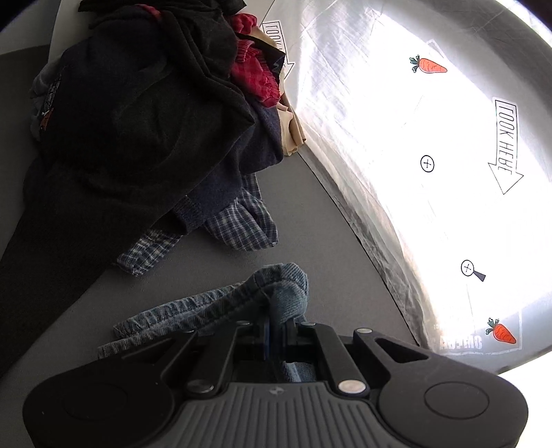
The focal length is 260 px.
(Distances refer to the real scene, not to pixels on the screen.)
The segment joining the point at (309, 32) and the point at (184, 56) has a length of 37 cm.
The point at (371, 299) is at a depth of 41 cm.
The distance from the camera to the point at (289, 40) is 41 cm.
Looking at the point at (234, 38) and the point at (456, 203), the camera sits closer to the point at (234, 38).
